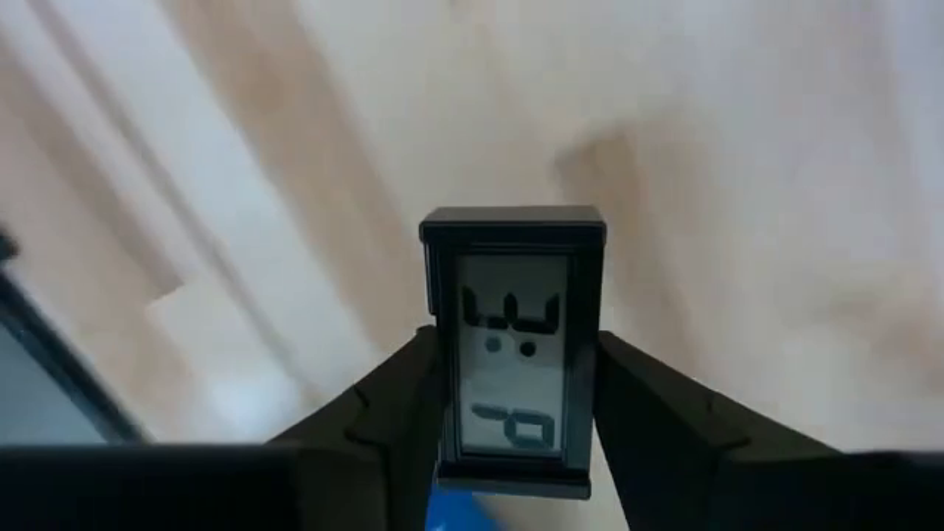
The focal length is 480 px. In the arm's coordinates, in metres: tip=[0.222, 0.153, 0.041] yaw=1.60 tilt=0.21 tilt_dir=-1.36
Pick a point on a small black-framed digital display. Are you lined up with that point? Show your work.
Small black-framed digital display: pixel (514, 347)
Spot straight below the gripper: (518, 349)
Gap right in the image ≈ 0.000 m
Gap up in the image ≈ 0.007 m
Image right, in the arm's axes = (cos(yaw), sin(yaw)) = (cos(1.60), sin(1.60)) = (-0.029, 1.000)
Image up, in the arm's axes = (-sin(yaw), cos(yaw)) = (-1.000, -0.029)
Move = gap right × image right + gap up × image up = 0.000 × (-0.029, 1.000) + 0.007 × (-1.000, -0.029) = (-0.007, 0.000) m
Target = tip + move = (0.222, 0.153) + (-0.007, 0.000) = (0.215, 0.153) m
Distance to move = √((-0.007)² + 0.000²) = 0.007 m
Lined up (within 0.02 m)? 0.007 < 0.02, so yes
